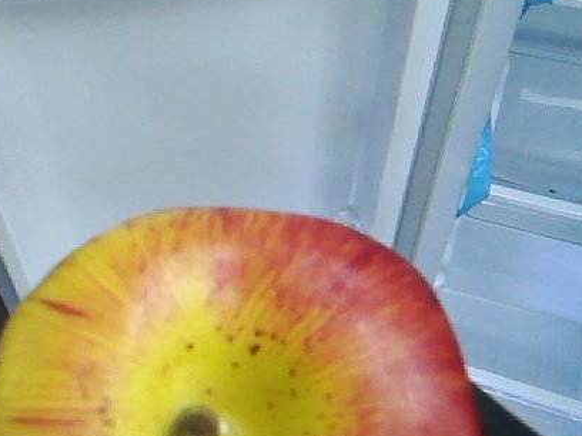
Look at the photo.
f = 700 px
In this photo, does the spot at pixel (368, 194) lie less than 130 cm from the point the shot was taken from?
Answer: yes
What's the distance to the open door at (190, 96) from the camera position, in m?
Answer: It's about 0.492 m away.
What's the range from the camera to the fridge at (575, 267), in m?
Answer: Somewhere near 1.186 m.
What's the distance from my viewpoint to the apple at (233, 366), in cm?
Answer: Close to 8.7 cm.
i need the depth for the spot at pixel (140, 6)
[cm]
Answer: It's roughly 43.0 cm from the lens.
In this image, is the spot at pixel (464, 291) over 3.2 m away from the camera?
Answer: no
